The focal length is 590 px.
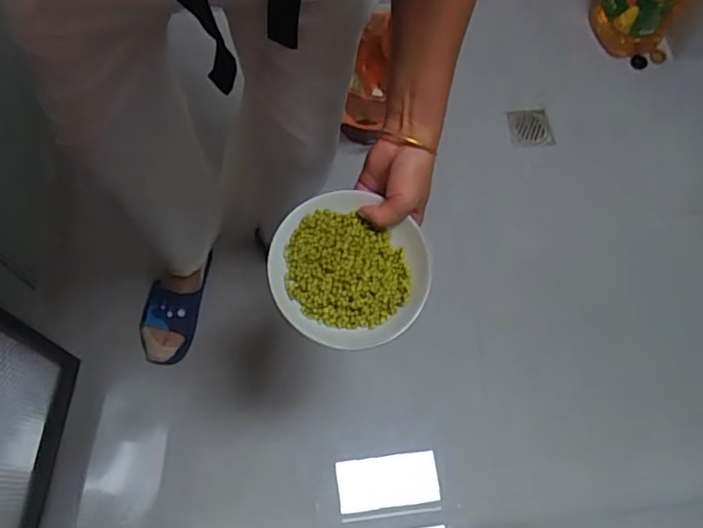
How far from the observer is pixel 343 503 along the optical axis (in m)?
1.060

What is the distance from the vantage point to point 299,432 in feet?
3.700

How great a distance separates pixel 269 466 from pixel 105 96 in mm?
720

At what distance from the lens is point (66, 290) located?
1.158 metres

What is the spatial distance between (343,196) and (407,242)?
0.261 ft

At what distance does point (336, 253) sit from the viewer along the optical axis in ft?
1.919

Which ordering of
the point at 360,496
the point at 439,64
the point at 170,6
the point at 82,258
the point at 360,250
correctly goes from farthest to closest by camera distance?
the point at 82,258
the point at 360,496
the point at 170,6
the point at 360,250
the point at 439,64

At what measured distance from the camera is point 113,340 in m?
1.183

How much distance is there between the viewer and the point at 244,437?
112.6cm

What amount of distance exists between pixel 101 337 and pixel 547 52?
1.194 meters

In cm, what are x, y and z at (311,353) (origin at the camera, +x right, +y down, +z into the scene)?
(-8.1, 18.1, 119.4)

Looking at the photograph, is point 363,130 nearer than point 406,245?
No

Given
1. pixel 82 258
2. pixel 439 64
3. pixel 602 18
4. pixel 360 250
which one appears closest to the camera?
pixel 439 64

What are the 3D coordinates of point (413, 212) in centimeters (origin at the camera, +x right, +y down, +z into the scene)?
(6.2, -5.1, 59.0)

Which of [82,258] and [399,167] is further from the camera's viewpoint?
[82,258]

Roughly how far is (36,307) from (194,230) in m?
0.361

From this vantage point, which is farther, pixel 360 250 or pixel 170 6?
pixel 170 6

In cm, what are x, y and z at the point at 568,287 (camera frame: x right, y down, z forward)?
(46.8, 5.0, 127.2)

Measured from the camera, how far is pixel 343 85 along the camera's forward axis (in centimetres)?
71.3

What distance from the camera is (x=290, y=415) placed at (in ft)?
3.753

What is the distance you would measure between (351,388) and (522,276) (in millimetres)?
452

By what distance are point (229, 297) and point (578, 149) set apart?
0.872m

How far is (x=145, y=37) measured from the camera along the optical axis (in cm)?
67.0
